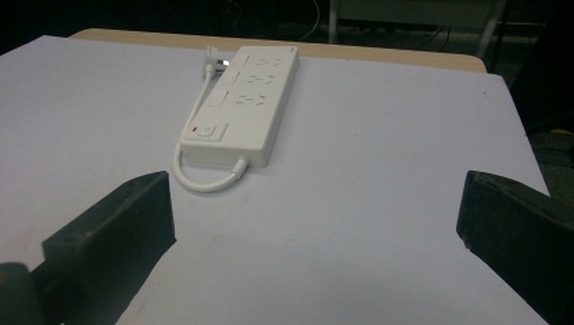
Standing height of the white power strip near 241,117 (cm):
2.7
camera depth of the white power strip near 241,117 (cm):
30.8
